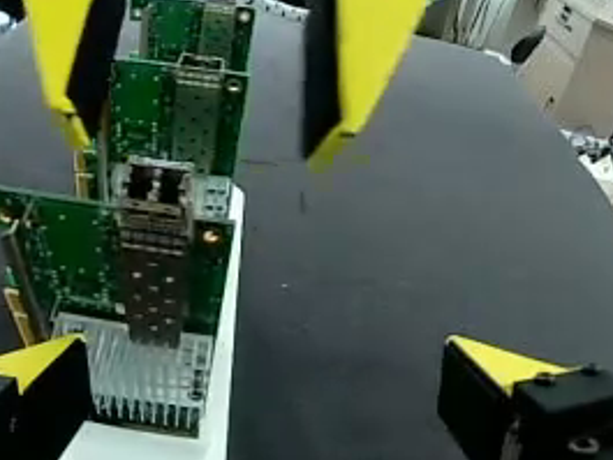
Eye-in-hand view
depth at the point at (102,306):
0.129m
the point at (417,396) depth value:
0.260m
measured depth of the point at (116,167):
0.187m
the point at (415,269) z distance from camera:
0.334m
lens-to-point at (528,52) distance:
1.418m
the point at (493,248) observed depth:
0.366m
